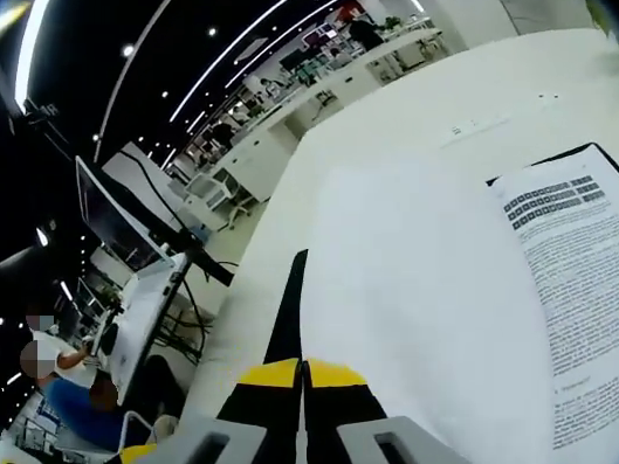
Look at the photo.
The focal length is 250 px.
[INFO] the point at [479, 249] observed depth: 186 mm.
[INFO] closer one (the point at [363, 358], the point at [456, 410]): The point at [456, 410].
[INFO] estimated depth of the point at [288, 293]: 339 mm.
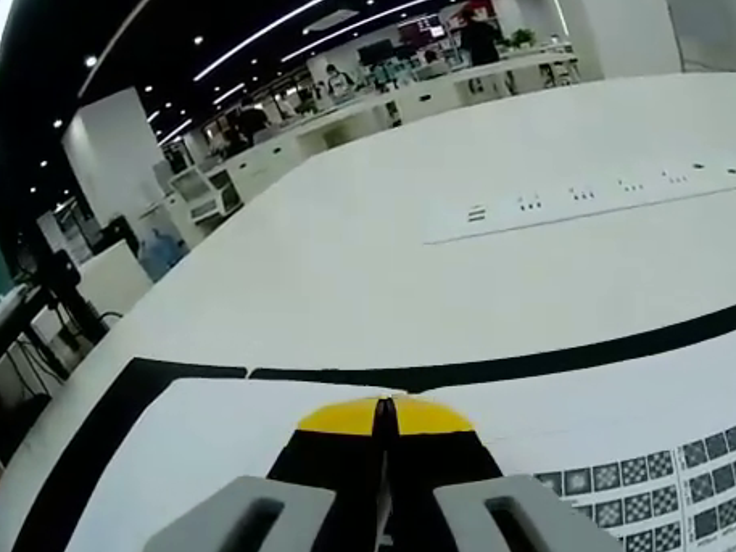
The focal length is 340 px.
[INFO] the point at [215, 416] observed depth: 164 mm.
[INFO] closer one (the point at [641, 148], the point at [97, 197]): The point at [641, 148].
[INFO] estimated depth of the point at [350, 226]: 331 mm.
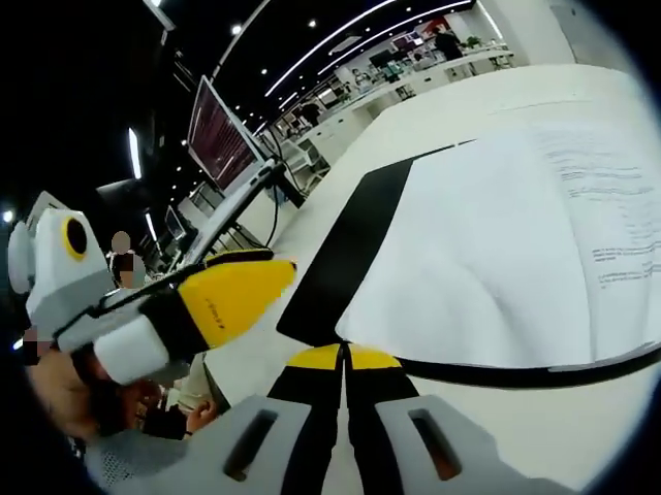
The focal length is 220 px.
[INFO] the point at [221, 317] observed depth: 72 mm.
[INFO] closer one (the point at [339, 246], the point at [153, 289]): The point at [153, 289].
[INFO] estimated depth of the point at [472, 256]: 145 mm.
